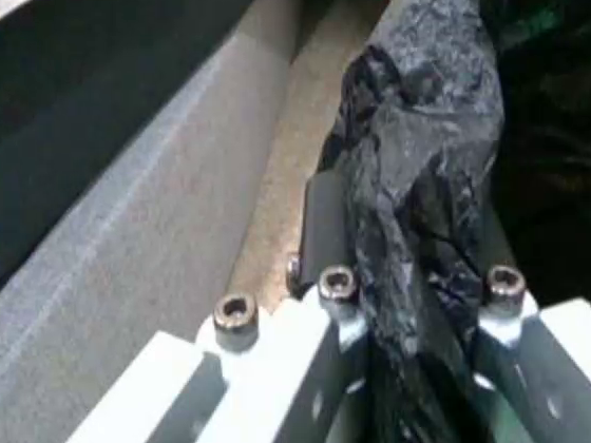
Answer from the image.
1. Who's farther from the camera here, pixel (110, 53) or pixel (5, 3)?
pixel (110, 53)
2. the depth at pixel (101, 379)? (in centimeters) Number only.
41
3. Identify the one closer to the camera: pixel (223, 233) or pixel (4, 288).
pixel (4, 288)
